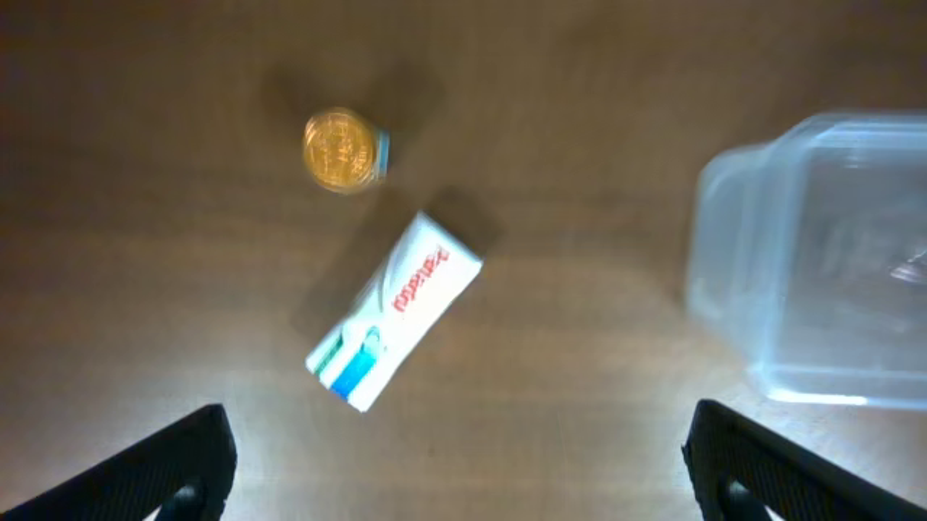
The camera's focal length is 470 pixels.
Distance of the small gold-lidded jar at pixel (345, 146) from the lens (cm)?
25.1 cm.
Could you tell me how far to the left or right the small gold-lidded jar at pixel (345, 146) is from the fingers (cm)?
6.3 cm to the left.
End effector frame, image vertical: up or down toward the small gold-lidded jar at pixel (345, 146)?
Up.
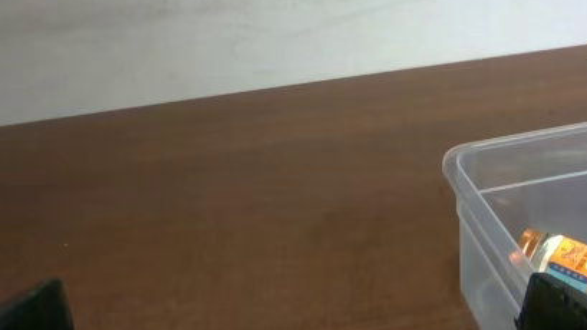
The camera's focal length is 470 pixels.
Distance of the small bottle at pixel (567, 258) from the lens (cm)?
25.5 cm.
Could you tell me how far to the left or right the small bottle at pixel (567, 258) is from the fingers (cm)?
14.8 cm to the right.
